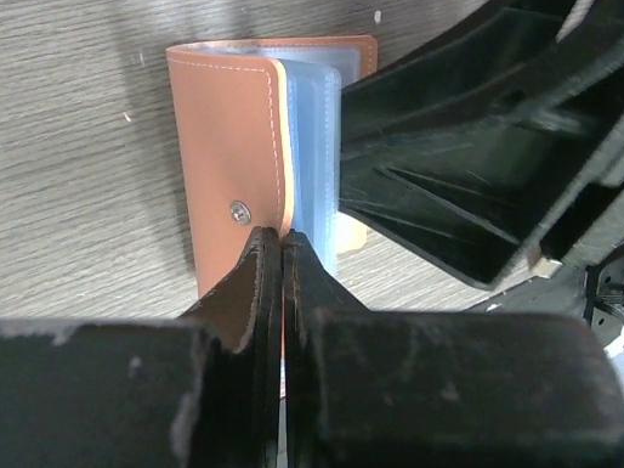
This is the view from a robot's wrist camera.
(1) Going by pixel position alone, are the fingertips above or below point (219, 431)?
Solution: above
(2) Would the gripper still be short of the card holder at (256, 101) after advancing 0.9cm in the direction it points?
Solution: yes
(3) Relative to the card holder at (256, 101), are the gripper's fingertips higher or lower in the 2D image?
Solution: lower
